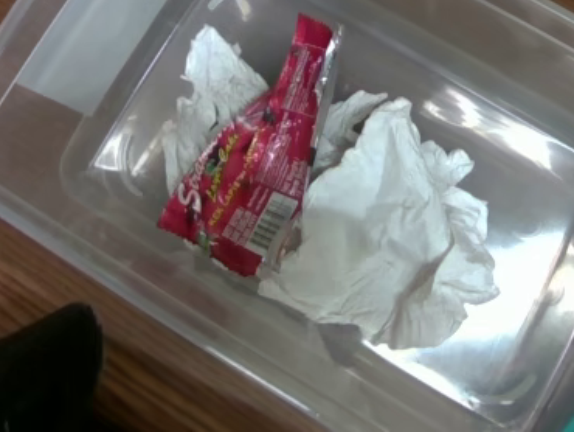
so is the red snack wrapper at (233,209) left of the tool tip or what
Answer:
Yep.
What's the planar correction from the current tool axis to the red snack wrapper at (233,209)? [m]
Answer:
Move the gripper 0.057 meters to the left and 0.070 meters down.
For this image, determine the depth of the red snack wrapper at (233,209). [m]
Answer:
I'd say 0.264 meters.
